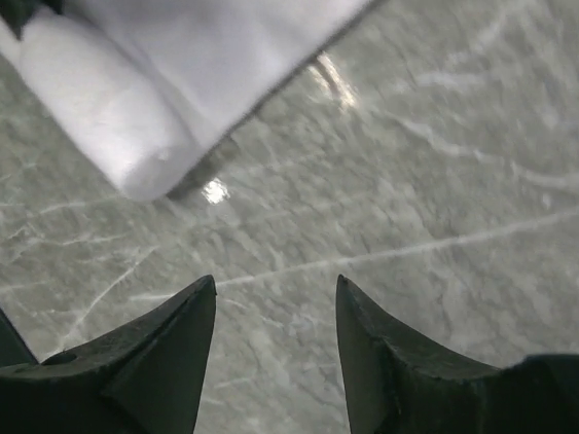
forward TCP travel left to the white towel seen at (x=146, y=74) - 17.3 cm.
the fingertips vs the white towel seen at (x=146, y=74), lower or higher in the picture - Lower.
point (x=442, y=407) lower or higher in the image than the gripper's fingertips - Lower.
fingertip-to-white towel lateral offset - Left: 9.1 cm.
